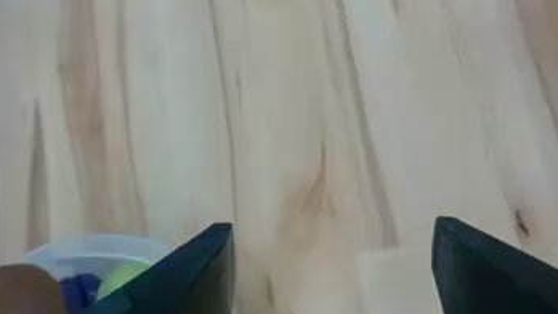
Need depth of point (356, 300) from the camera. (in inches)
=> Around 9.3 inches.
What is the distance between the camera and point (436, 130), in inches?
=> I'd estimate 9.2 inches.
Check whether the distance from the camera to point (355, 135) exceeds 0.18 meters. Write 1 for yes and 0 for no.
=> 1
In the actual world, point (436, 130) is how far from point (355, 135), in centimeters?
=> It's about 3.8 centimeters.
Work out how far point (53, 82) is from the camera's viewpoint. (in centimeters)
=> About 32.3 centimeters from the camera.
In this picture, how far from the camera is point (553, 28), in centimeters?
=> It's about 22.2 centimeters away.
